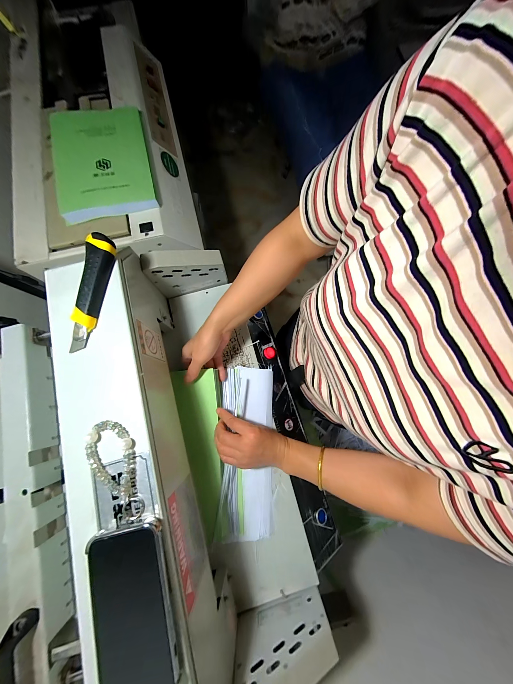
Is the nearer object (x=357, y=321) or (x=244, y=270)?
(x=357, y=321)

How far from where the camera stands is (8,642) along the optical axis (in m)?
0.310

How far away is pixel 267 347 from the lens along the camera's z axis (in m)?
0.547

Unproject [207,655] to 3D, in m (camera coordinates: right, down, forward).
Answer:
(-0.072, 0.459, 0.332)

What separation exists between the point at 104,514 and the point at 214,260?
418mm

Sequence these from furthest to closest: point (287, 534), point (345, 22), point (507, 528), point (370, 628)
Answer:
point (345, 22) → point (370, 628) → point (287, 534) → point (507, 528)

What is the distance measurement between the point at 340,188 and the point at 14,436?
0.643 meters

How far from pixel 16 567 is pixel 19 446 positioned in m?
0.181

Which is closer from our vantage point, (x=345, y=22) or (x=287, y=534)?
(x=287, y=534)

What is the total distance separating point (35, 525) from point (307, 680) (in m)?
0.452

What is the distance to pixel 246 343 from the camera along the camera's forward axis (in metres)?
0.496

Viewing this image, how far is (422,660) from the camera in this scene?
43.6cm

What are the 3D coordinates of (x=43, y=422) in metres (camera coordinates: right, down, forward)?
(-0.410, 0.154, 0.437)

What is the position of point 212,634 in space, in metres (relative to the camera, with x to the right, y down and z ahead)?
(-0.068, 0.457, 0.354)

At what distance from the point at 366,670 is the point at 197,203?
205.7 centimetres

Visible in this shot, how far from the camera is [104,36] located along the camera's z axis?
696 mm

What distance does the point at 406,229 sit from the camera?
0.563ft

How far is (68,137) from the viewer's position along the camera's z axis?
1.728 feet

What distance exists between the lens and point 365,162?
19.2cm

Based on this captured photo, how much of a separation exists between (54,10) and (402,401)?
186.7 centimetres

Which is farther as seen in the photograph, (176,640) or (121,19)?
(121,19)

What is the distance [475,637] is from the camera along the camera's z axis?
462mm

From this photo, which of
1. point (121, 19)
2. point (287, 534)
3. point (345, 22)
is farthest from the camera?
point (345, 22)
